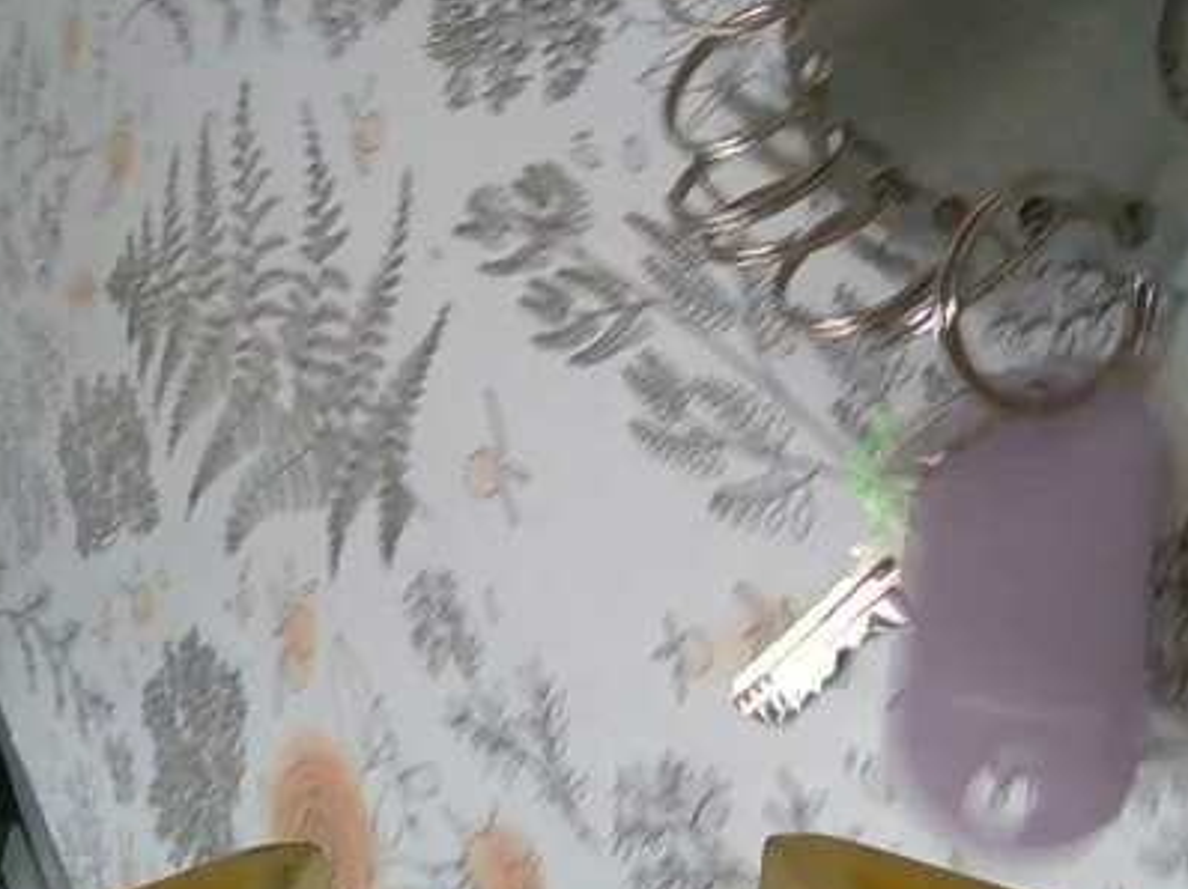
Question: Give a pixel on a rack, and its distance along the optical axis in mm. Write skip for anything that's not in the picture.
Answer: skip

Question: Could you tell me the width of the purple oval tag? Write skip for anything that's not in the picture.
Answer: 25 mm

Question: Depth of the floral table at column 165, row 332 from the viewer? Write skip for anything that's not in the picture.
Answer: 292 mm

